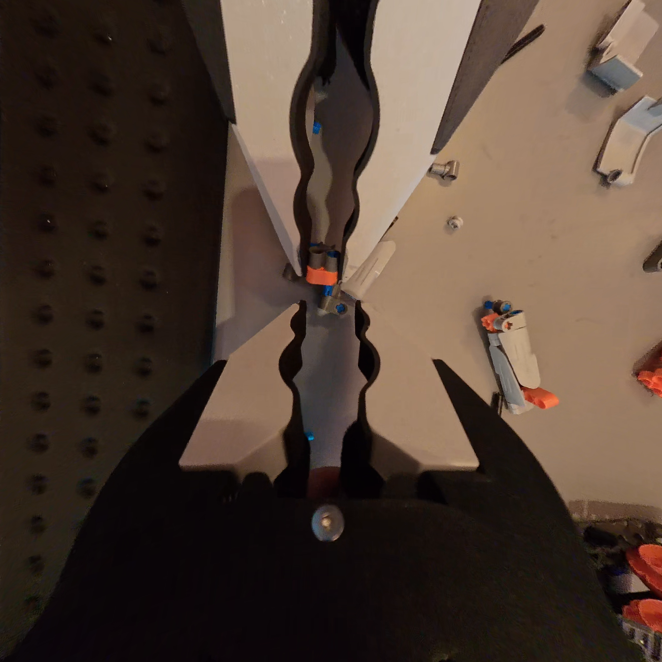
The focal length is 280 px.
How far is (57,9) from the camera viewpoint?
12.4cm

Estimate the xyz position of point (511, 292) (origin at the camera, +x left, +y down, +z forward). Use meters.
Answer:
(-0.112, -0.024, 0.173)

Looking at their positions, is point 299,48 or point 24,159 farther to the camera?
point 24,159

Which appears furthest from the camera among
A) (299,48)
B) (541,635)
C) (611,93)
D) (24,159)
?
(611,93)

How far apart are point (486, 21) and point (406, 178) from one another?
0.038m

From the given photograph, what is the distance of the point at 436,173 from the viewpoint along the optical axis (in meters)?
0.161

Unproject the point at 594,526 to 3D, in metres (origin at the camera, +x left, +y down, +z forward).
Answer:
(-0.175, 0.130, 0.184)

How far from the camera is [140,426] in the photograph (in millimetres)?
141

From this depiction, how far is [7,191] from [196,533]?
0.593 ft

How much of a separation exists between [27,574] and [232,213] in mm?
215

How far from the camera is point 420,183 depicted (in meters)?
0.164

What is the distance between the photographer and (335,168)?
160 millimetres

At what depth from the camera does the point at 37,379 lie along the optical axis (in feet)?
0.447

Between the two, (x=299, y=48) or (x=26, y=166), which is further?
(x=26, y=166)

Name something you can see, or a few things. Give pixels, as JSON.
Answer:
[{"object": "white cylinder", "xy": [370, 267]}]

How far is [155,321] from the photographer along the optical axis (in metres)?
0.139

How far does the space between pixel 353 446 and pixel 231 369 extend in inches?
4.40

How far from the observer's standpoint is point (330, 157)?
0.522 ft
